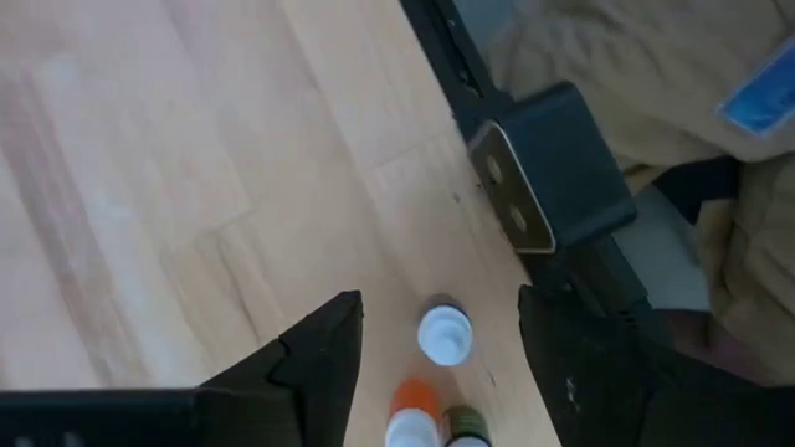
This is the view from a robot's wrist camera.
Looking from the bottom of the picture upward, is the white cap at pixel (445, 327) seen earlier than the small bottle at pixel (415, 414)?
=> No.
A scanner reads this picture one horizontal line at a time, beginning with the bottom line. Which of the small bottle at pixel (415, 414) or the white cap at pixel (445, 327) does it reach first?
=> The small bottle.
